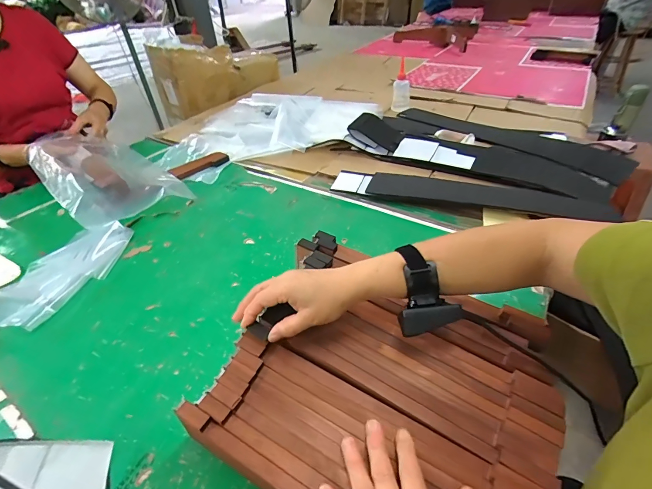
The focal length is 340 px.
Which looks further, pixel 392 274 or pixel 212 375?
pixel 212 375

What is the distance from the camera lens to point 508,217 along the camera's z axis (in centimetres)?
68.5

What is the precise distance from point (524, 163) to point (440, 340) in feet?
2.031

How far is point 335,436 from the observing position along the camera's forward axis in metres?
0.346

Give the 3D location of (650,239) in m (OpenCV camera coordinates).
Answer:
(0.274, -0.004, 0.286)

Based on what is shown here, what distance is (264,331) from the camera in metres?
0.412

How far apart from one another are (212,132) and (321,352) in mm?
898

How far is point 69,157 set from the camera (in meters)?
0.857

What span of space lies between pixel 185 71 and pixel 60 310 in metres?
1.040

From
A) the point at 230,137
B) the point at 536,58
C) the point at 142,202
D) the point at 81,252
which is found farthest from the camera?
the point at 536,58

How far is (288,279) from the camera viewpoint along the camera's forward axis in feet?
1.268

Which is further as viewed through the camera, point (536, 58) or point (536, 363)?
point (536, 58)

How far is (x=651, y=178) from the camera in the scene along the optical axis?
127.5 centimetres

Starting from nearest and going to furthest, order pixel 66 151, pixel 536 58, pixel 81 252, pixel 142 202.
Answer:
pixel 81 252, pixel 142 202, pixel 66 151, pixel 536 58

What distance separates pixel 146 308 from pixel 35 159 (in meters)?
0.575

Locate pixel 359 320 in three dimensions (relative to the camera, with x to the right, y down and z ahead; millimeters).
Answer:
(44, 101, 451)

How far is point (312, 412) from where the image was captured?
1.195 ft

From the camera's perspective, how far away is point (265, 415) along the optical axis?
1.176ft

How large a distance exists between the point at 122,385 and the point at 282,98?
97.1 centimetres

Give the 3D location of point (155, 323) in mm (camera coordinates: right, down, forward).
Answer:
(-273, 127, 541)

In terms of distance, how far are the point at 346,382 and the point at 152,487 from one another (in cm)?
23.8

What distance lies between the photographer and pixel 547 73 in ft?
4.817

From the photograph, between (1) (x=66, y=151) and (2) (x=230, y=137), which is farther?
(2) (x=230, y=137)
